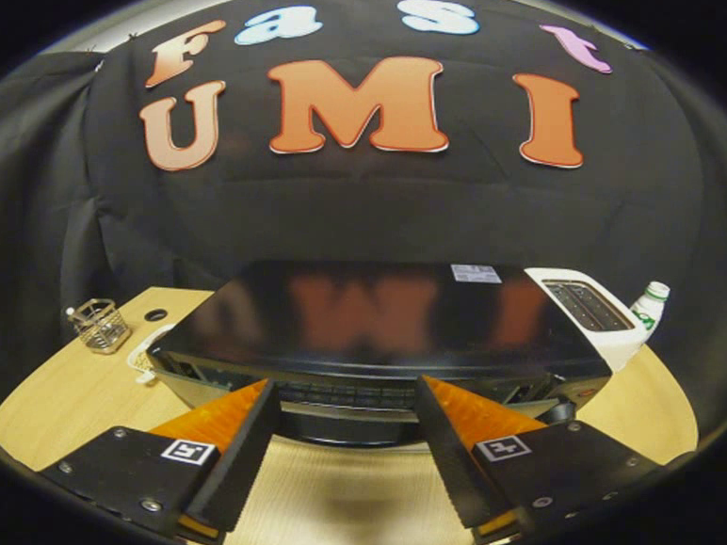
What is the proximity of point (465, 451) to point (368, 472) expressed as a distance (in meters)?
0.292

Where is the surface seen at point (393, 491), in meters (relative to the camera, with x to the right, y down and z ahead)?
(0.038, 0.280, 0.259)

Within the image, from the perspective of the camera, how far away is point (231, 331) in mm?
261

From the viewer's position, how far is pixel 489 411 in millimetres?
104

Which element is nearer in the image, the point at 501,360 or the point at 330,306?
the point at 501,360

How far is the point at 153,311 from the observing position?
0.683 meters

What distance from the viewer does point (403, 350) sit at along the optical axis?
24.2 centimetres

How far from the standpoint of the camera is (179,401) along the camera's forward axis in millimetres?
397

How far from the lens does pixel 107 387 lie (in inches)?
15.84

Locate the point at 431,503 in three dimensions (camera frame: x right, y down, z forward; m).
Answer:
(0.080, 0.287, 0.237)

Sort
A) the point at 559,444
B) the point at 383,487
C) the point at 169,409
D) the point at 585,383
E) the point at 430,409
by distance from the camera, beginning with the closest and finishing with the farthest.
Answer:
the point at 559,444 < the point at 430,409 < the point at 585,383 < the point at 383,487 < the point at 169,409

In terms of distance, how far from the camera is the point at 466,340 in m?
0.255

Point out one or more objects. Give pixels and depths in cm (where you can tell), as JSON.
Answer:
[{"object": "door handle", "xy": [347, 412]}, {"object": "toaster oven", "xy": [377, 326], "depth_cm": 27.9}, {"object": "worktop", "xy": [56, 400]}]

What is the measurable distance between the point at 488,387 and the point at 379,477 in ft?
0.662

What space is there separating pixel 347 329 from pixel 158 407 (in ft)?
1.282

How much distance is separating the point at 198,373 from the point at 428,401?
19.7cm

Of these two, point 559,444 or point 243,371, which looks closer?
point 559,444

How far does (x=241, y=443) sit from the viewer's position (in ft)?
0.276
